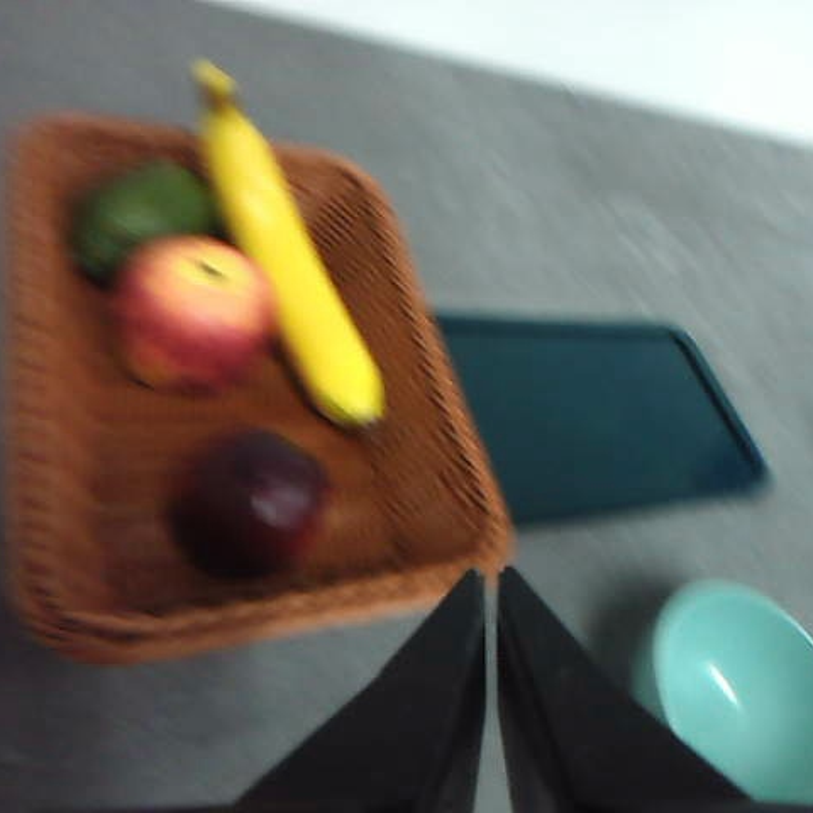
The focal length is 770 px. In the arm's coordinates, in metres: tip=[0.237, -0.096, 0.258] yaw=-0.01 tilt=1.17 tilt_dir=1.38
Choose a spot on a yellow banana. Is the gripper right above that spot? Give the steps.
Yellow banana: at (285, 253)
Spot straight below the gripper: below the image
Error right in the image ≈ -0.053 m
Error up in the image ≈ 0.279 m
Image right, in the arm's axes = (cos(yaw), sin(yaw)) = (cos(-0.01), sin(-0.01)) = (1.000, -0.010)
Image up, in the arm's axes = (-sin(yaw), cos(yaw)) = (0.010, 1.000)
Move = error right × image right + error up × image up = -0.053 × (1.000, -0.010) + 0.279 × (0.010, 1.000) = (-0.050, 0.280) m
Target = tip + move = (0.237, -0.096) + (-0.050, 0.280) = (0.187, 0.184) m
Length of the move = √((-0.050)² + 0.280²) = 0.284 m
Lined up (within 0.02 m)? 0.284 ≥ 0.02, so no
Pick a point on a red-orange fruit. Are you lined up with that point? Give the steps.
Red-orange fruit: at (190, 310)
Spot straight below the gripper: below the image
Error right in the image ≈ -0.083 m
Error up in the image ≈ 0.205 m
Image right, in the arm's axes = (cos(yaw), sin(yaw)) = (cos(-0.01), sin(-0.01)) = (1.000, -0.010)
Image up, in the arm's axes = (-sin(yaw), cos(yaw)) = (0.010, 1.000)
Move = error right × image right + error up × image up = -0.083 × (1.000, -0.010) + 0.205 × (0.010, 1.000) = (-0.081, 0.206) m
Target = tip + move = (0.237, -0.096) + (-0.081, 0.206) = (0.156, 0.110) m
Length of the move = √((-0.081)² + 0.206²) = 0.221 m
Lined up (within 0.02 m)? 0.221 ≥ 0.02, so no
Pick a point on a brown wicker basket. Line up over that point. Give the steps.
Brown wicker basket: at (446, 508)
Spot straight below the gripper: below the image
Error right in the image ≈ 0.052 m
Error up in the image ≈ 0.162 m
Image right, in the arm's axes = (cos(yaw), sin(yaw)) = (cos(-0.01), sin(-0.01)) = (1.000, -0.010)
Image up, in the arm's axes = (-sin(yaw), cos(yaw)) = (0.010, 1.000)
Move = error right × image right + error up × image up = 0.052 × (1.000, -0.010) + 0.162 × (0.010, 1.000) = (0.054, 0.161) m
Target = tip + move = (0.237, -0.096) + (0.054, 0.161) = (0.291, 0.065) m
Length of the move = √(0.054² + 0.161²) = 0.170 m
Lined up to begin with (within 0.02 m)? 0.170 ≥ 0.02, so no
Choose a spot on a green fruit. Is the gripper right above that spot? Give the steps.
Green fruit: at (143, 205)
Spot straight below the gripper: below the image
Error right in the image ≈ -0.123 m
Error up in the image ≈ 0.272 m
Image right, in the arm's axes = (cos(yaw), sin(yaw)) = (cos(-0.01), sin(-0.01)) = (1.000, -0.010)
Image up, in the arm's axes = (-sin(yaw), cos(yaw)) = (0.010, 1.000)
Move = error right × image right + error up × image up = -0.123 × (1.000, -0.010) + 0.272 × (0.010, 1.000) = (-0.120, 0.273) m
Target = tip + move = (0.237, -0.096) + (-0.120, 0.273) = (0.117, 0.177) m
Length of the move = √((-0.120)² + 0.273²) = 0.298 m
Lined up (within 0.02 m)? 0.298 ≥ 0.02, so no
